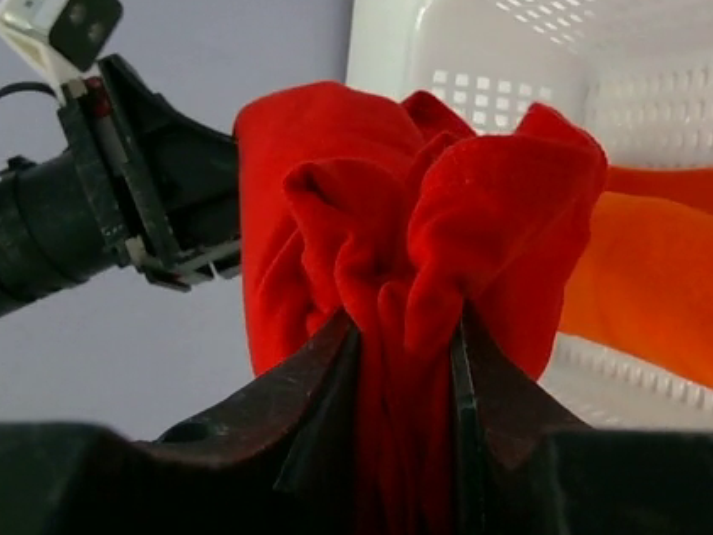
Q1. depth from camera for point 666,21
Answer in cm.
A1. I'd estimate 30.5 cm.

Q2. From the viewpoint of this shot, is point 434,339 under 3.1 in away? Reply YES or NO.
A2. NO.

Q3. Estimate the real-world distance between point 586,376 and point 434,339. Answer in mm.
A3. roughly 309 mm

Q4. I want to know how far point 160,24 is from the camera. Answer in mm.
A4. Maybe 683 mm.

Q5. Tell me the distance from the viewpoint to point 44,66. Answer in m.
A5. I'd say 0.316 m.

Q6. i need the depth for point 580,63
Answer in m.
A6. Looks like 0.388 m.

